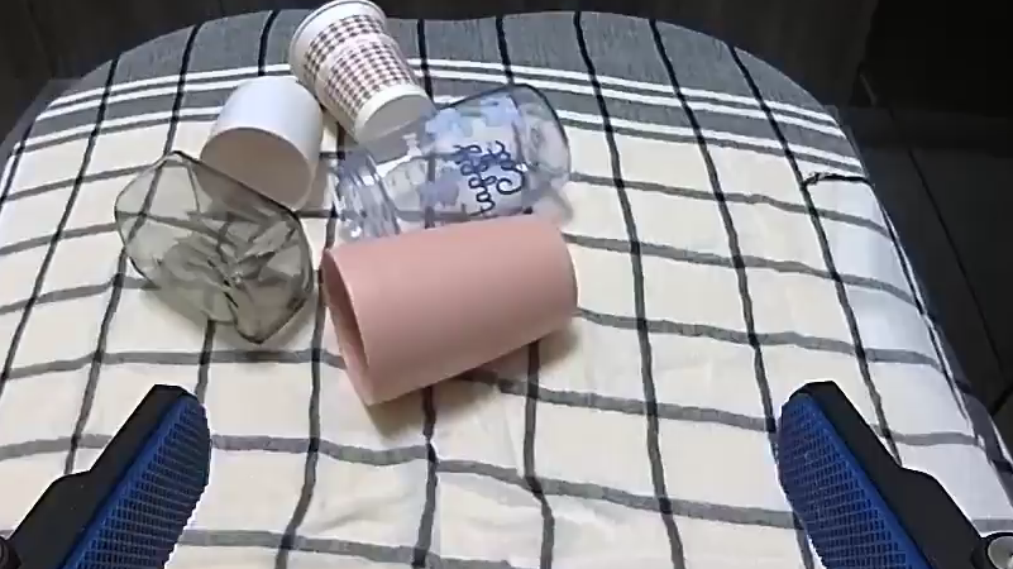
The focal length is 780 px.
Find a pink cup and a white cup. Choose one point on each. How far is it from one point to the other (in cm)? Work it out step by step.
Pink cup: at (428, 306), depth ≈ 33.2 cm
White cup: at (266, 129), depth ≈ 41.8 cm
Offset across the image ≈ 12.8 cm
Depth offset = 41.8 - 33.2 = 8.6 cm
Distance = √(offset across the image² + depth offset²) = √(12.8² + 8.6²) = 15.4 cm
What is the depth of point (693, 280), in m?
0.419
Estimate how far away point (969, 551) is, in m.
0.066
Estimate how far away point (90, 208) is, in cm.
46.1
